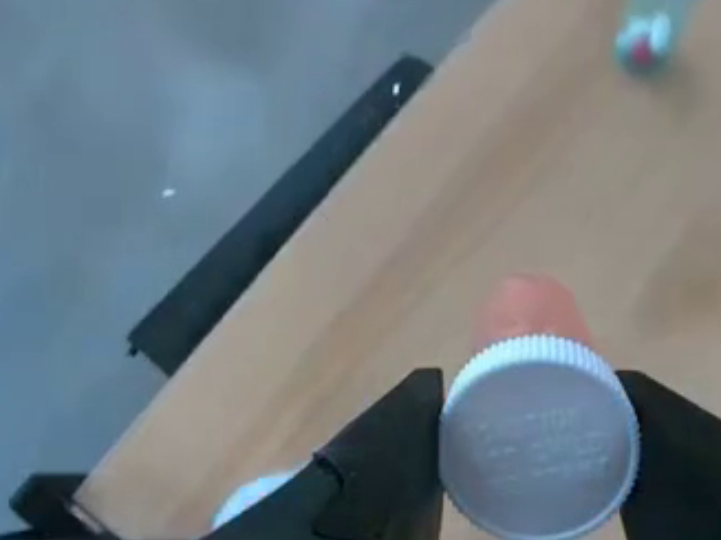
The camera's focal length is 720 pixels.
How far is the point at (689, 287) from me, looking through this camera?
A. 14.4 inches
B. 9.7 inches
B. 9.7 inches
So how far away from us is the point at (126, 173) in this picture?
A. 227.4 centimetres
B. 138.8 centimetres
B. 138.8 centimetres
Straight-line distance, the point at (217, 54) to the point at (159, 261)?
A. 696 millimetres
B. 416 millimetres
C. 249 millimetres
B. 416 millimetres
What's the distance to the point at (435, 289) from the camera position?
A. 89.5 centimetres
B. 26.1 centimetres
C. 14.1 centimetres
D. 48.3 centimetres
B. 26.1 centimetres
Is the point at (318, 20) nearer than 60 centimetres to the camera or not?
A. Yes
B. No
B. No
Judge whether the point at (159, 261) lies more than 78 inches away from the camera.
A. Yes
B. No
B. No
